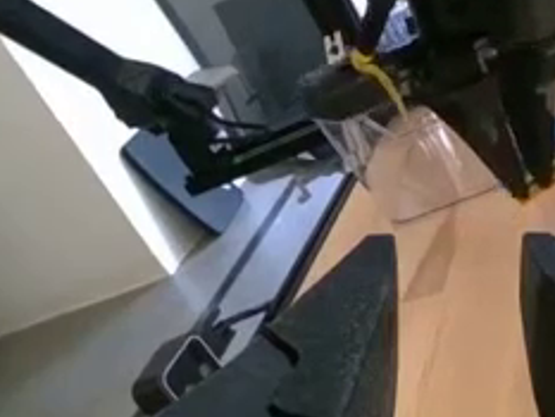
Prompt: Is the spot at x=196, y=103 nearer to the point the photo was taken from than the spot at x=425, y=303?
Response: no

Prompt: Determine whether the spot at x=75, y=277 or the spot at x=248, y=3 is closer to the camera.
Response: the spot at x=248, y=3

Prompt: What distance is the spot at x=94, y=351 from the camera at?
Response: approximately 3.22 meters

Prompt: So how far away from us is the spot at x=260, y=36 in this picture?
Response: approximately 2.35 meters

